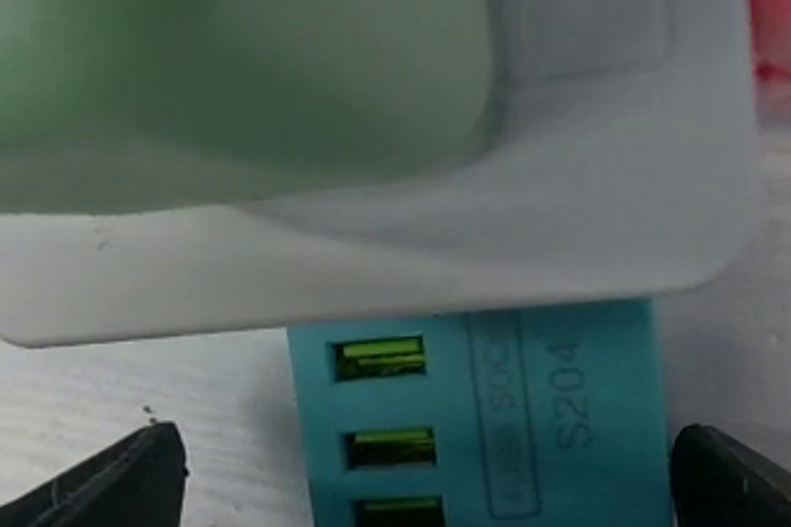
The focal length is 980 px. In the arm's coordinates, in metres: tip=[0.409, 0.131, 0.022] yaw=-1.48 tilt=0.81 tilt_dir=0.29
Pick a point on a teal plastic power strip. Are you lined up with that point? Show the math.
Teal plastic power strip: pixel (483, 449)
Spot straight below the gripper: (426, 451)
Offset right in the image: about 0.012 m
Offset up in the image: about 0.005 m
Image right, in the arm's axes = (cos(yaw), sin(yaw)) = (cos(-1.48), sin(-1.48)) = (0.091, -0.996)
Image up, in the arm's axes = (-sin(yaw), cos(yaw)) = (0.996, 0.091)
Move = offset right * image right + offset up * image up = 0.012 * (0.091, -0.996) + 0.005 * (0.996, 0.091) = (0.006, -0.011) m
New position = tip + move = (0.409, 0.131) + (0.006, -0.011) = (0.415, 0.120) m
Distance to move = sqrt(0.006^2 + (-0.011)^2) = 0.013 m
Lined up (within 0.02 m)? 0.013 < 0.02, so yes
